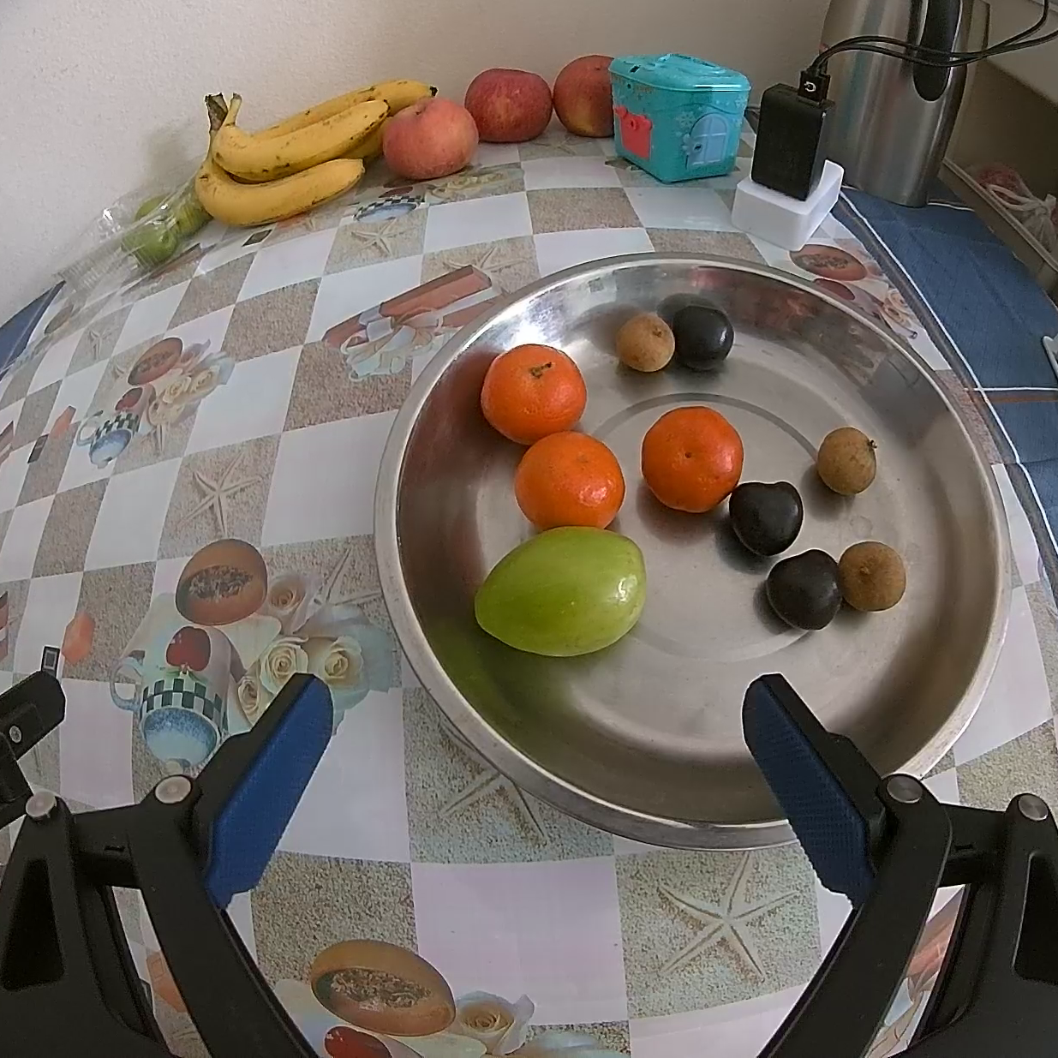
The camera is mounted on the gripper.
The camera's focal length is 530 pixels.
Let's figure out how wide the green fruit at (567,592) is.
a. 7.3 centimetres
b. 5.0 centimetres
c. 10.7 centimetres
b.
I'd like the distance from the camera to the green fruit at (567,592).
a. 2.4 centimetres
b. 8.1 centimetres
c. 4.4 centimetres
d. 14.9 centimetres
d.
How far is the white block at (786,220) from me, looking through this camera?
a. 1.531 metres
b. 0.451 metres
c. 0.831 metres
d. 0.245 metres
d.
